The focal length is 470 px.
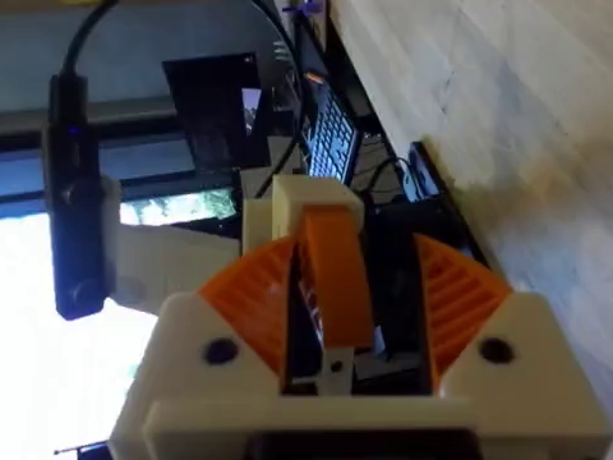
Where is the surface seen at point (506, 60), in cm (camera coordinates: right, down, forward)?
(13.6, -11.5, 30.5)

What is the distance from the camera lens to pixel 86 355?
2.669 metres

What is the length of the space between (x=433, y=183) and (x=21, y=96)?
3.521 m

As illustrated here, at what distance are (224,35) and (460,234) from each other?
3.094m

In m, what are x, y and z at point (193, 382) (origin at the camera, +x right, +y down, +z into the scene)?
(-0.030, 0.041, 0.129)

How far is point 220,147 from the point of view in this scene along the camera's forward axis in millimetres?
2169

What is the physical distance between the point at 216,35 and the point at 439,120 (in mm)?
3037

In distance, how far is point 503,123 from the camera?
32.3 cm

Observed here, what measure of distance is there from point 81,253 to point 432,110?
0.323 m

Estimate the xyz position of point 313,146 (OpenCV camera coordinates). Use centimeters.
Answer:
(1.6, -18.3, 102.0)

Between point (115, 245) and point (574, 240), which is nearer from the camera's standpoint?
point (574, 240)

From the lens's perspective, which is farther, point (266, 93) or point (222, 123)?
point (222, 123)

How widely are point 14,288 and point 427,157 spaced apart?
303.6 centimetres

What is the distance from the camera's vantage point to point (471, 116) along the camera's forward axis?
1.202 ft

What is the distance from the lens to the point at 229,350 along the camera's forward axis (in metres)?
0.142

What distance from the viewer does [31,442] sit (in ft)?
8.016

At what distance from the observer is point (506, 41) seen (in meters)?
0.301

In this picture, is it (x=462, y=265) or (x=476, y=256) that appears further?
(x=476, y=256)

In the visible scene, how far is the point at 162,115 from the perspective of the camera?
3.351 m

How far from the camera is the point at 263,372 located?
0.132 m

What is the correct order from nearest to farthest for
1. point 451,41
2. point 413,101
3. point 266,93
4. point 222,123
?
point 451,41 < point 413,101 < point 266,93 < point 222,123

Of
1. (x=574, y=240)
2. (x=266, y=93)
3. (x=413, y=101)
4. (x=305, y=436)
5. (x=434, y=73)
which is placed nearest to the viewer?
(x=305, y=436)

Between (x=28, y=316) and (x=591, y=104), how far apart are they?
10.234 feet
